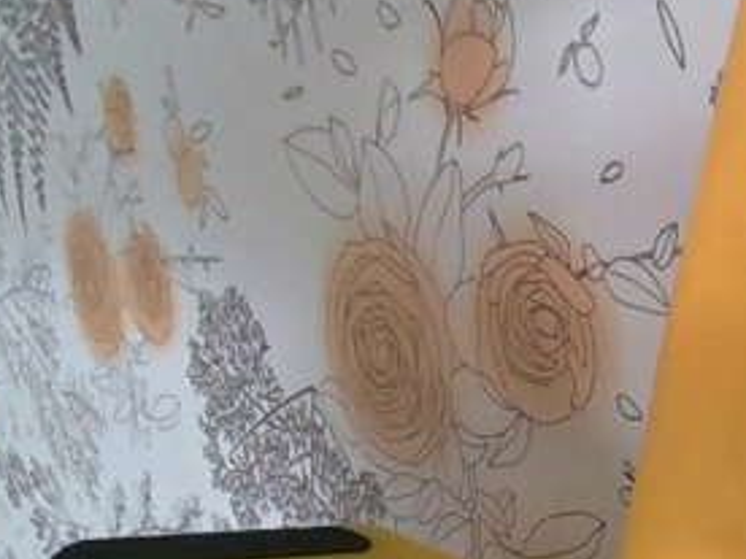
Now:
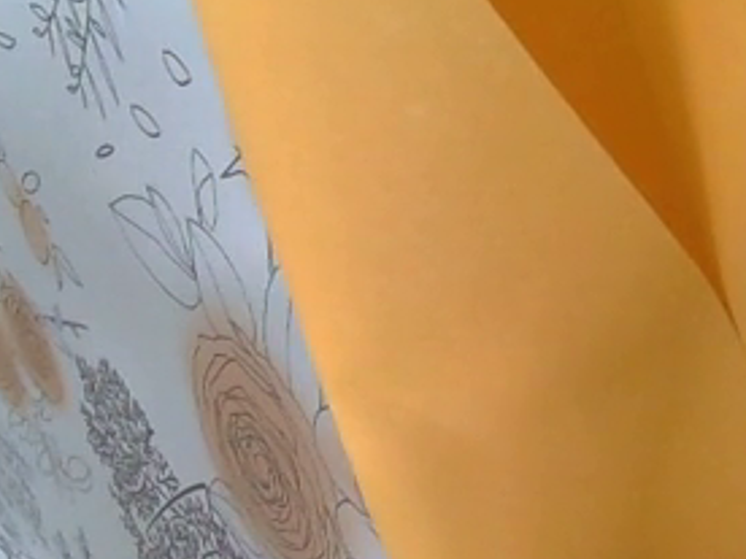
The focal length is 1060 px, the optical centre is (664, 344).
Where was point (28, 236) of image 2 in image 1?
[180, 183]
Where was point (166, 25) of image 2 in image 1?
out of view
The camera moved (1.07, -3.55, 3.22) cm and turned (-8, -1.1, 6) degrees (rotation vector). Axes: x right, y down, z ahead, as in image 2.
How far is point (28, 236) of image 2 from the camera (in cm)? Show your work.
In image 1: (180, 183)
Lens distortion: too large to triangulate
Depth by eye ~ 18.9 cm
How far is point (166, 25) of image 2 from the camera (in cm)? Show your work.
In image 1: out of view, so can't triangulate
Depth by eye ~ 11.7 cm
